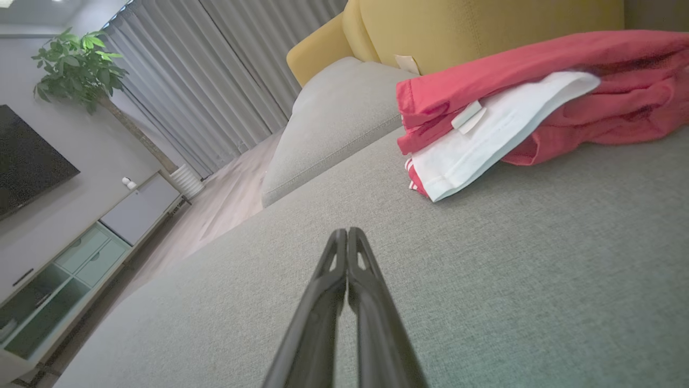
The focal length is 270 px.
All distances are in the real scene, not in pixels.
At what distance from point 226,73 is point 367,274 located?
158.22 inches

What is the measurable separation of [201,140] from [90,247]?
7.523 feet

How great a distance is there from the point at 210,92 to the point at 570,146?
13.380 ft

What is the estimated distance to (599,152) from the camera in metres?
0.184

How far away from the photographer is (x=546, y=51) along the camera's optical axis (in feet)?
0.673

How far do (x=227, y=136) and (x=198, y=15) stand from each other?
1.418 meters

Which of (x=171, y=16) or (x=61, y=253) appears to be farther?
(x=171, y=16)

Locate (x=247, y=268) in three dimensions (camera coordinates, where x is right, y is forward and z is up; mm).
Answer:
(-117, 319, -63)

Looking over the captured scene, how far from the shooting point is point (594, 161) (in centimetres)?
18.1

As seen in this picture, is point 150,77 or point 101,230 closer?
point 101,230

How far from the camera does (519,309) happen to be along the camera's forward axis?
0.144 m

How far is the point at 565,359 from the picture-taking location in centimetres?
12.0

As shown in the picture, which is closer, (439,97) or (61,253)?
(439,97)

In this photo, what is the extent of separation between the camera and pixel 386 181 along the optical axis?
0.972 ft

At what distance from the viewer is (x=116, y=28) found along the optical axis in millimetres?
2990

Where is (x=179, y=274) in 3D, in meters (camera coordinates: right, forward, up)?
(-0.282, 0.447, -0.101)

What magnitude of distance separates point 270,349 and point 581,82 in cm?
28.0

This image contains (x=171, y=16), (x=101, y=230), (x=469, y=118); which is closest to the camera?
(x=469, y=118)

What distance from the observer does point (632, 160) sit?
0.548ft

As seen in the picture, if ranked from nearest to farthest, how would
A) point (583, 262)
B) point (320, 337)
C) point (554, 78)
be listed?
point (320, 337) → point (583, 262) → point (554, 78)

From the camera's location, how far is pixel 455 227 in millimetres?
201

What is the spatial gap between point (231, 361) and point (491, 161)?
265 mm

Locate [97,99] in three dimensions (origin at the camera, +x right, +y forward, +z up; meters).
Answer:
(-2.617, 2.692, 1.228)
